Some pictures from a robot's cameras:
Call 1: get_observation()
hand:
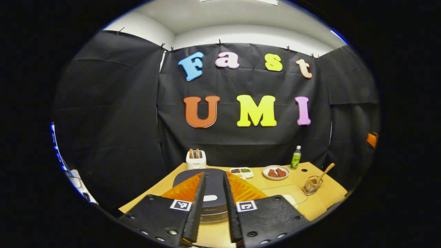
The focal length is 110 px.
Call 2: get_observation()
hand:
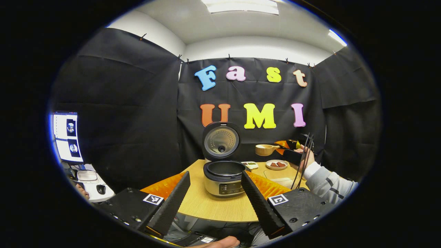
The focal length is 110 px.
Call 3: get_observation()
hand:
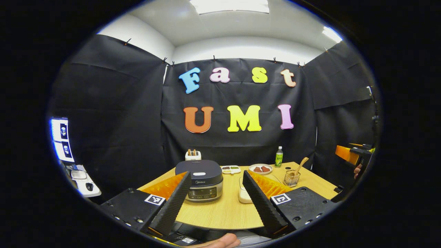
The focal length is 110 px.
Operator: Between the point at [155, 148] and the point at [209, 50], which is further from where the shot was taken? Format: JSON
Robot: {"answer": "point at [209, 50]"}
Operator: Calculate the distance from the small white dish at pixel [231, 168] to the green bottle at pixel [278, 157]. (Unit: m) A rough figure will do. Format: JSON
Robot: {"answer_m": 0.41}
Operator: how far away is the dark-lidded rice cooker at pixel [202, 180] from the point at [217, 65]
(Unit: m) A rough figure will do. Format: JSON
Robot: {"answer_m": 1.23}
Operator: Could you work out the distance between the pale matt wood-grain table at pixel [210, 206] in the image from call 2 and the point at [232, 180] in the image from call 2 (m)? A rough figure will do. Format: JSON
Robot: {"answer_m": 0.17}
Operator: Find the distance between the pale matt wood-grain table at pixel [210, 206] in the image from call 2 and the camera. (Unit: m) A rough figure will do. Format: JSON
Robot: {"answer_m": 0.34}
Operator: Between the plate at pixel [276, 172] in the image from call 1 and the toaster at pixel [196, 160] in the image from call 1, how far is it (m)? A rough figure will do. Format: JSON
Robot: {"answer_m": 0.53}
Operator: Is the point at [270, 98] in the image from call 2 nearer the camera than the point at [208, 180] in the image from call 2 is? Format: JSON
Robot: {"answer": false}
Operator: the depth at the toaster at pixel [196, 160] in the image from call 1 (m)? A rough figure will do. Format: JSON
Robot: {"answer_m": 0.57}
